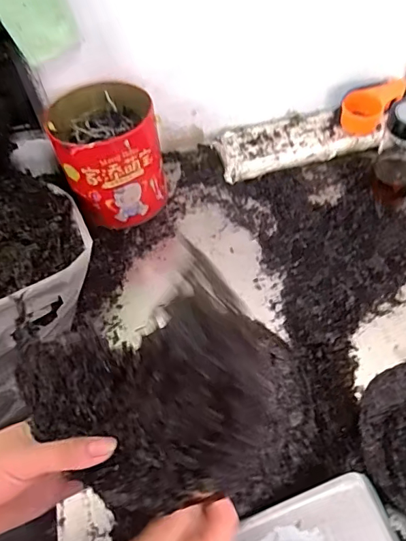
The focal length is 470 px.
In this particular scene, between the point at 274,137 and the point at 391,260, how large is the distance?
0.34 metres

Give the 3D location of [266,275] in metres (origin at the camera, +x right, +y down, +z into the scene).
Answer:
(0.108, 0.009, 0.774)

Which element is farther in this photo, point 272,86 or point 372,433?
point 272,86

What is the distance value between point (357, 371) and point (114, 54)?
0.64m

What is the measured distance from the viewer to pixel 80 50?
0.78m

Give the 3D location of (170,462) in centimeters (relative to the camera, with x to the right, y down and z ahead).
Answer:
(-1.9, 11.9, 29.7)

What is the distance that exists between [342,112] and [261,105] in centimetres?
16.4

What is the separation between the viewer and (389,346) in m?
0.68

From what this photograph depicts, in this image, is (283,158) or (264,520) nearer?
(264,520)

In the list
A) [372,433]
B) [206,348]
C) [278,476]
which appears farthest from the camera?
[372,433]

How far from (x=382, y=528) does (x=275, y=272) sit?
16.91 inches

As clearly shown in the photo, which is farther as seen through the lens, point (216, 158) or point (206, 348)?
point (216, 158)

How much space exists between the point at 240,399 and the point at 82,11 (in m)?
0.81

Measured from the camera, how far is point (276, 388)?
489 mm

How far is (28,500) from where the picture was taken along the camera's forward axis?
1.121ft

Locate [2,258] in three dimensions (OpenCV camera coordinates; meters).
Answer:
(-0.271, -0.017, 0.680)

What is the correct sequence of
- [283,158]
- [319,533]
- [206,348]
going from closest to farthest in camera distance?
1. [206,348]
2. [319,533]
3. [283,158]

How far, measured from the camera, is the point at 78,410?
333 millimetres

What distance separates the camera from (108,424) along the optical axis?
0.32 metres

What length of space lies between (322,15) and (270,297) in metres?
0.52

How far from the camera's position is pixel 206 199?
88.4 cm

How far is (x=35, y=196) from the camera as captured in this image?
2.592 ft

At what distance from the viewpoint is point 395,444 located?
569 millimetres
